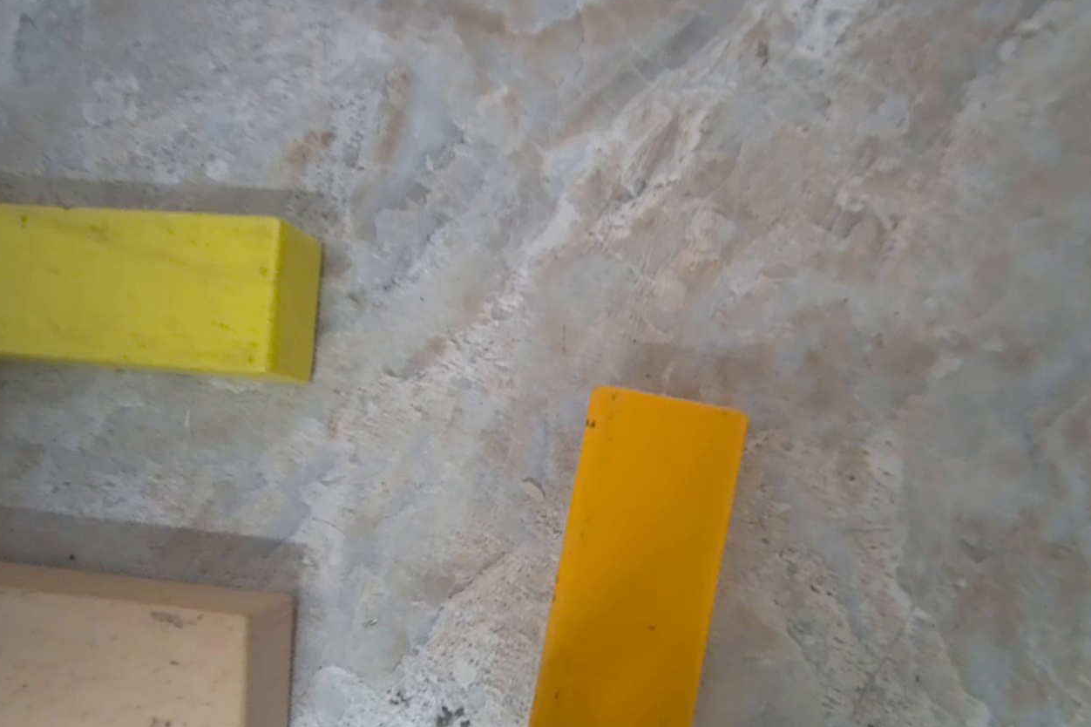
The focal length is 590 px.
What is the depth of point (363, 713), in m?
0.128
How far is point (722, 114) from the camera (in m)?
0.124
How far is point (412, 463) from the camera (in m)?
0.128
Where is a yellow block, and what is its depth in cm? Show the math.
Position in the image: (660, 449)
Opposite edges: (545, 646), (700, 675)
Size in the image = √((700 − 545)² + (675 − 646)²) = 158 px
Real size ≈ 2.8 cm
Depth = focal length × real size / size in the image = 590 × 2.8 / 158 = 10.5 cm
